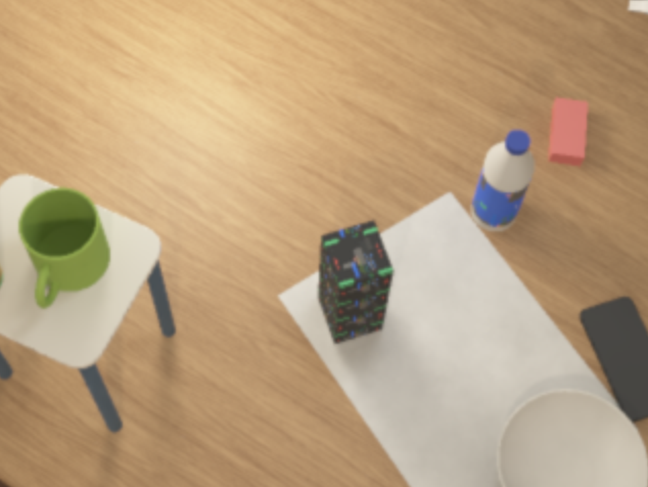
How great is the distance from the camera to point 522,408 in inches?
57.56

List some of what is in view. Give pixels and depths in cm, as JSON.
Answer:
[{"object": "phone", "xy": [628, 359], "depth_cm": 152.8}, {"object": "block", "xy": [567, 131], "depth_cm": 164.6}, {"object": "box", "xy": [354, 281], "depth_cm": 136.0}, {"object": "mug", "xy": [64, 234], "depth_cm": 129.0}]

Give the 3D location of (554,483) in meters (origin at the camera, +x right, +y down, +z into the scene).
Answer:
(0.284, 0.295, 1.463)

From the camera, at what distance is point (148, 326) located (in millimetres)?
1540

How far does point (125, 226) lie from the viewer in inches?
51.18

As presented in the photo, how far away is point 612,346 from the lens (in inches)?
60.40

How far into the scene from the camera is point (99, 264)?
124.8 cm

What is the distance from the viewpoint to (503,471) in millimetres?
1440

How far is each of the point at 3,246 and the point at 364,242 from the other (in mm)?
404

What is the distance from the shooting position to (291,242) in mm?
1594

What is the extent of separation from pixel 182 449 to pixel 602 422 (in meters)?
0.521

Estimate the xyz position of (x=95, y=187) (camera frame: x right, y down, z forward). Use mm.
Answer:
(-312, -77, 1621)

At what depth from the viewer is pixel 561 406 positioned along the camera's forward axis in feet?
4.868
